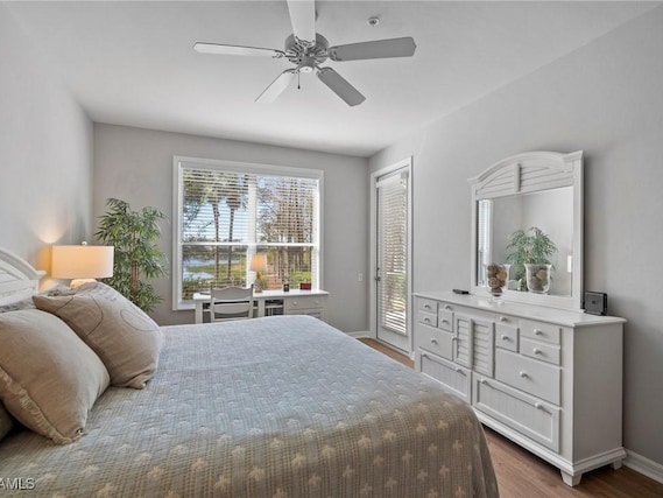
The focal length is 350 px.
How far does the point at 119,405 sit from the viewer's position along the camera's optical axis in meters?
1.26

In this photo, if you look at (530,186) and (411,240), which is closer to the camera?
(530,186)

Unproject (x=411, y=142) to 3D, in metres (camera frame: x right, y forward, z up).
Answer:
(0.95, 4.16, 1.25)

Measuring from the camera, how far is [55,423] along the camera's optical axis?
40.6 inches

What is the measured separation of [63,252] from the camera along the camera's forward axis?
2.55 meters

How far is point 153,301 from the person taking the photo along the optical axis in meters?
3.58

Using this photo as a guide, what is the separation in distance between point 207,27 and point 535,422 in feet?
10.3

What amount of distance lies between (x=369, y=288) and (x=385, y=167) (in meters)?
1.71

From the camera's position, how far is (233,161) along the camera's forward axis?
171 inches

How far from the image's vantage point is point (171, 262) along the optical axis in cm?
407

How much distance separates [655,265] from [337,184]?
3.57 m

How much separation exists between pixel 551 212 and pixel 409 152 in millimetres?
1993

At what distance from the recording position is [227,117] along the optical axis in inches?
142

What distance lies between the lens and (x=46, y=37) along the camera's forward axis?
226 cm

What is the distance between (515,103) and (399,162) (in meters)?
1.67

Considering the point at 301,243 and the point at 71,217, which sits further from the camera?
the point at 301,243

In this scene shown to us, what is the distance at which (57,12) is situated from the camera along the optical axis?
204 centimetres

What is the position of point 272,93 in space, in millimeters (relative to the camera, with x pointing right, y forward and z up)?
(-415, 2452, 1080)

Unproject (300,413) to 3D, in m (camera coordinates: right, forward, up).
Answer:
(-0.11, 1.22, -0.57)

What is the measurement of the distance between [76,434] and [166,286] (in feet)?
10.5

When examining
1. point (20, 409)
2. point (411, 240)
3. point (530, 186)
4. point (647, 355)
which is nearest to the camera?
point (20, 409)

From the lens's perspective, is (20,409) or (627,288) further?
(627,288)

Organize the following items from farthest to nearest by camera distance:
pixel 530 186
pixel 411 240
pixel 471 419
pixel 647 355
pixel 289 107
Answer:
1. pixel 411 240
2. pixel 289 107
3. pixel 530 186
4. pixel 647 355
5. pixel 471 419
